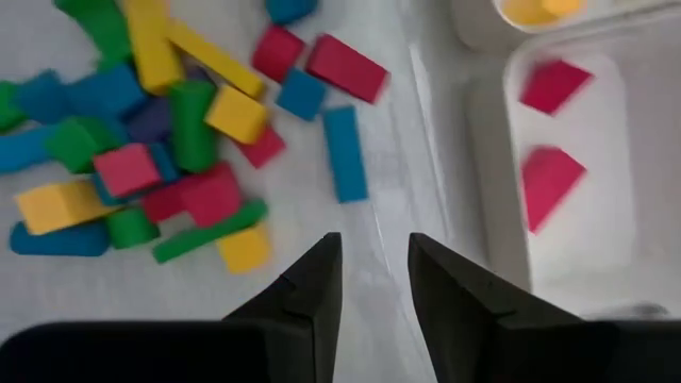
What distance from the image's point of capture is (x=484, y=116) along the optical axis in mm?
243

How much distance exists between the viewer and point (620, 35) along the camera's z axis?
0.740 feet

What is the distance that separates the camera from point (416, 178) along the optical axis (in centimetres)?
29.0

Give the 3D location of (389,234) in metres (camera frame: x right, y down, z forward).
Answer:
(0.042, 0.037, 0.297)

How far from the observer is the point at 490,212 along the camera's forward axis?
273 millimetres

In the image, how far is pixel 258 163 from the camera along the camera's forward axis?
0.270 metres

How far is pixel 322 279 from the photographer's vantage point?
2.92 inches

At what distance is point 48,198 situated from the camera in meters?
0.229

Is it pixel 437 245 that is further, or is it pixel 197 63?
pixel 197 63

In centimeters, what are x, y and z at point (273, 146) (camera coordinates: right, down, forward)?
(-5.2, -3.5, 27.0)

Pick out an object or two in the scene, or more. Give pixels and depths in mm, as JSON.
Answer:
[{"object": "blue block", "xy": [344, 152], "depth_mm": 271}, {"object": "red bin", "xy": [596, 223], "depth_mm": 290}]

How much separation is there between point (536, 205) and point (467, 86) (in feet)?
0.353

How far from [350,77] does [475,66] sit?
102 mm

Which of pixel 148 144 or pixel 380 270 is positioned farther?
pixel 380 270

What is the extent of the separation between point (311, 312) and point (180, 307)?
29.2 cm

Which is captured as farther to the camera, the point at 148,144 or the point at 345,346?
the point at 345,346

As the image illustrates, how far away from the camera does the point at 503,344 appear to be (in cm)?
5.6

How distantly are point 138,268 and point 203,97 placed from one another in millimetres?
166
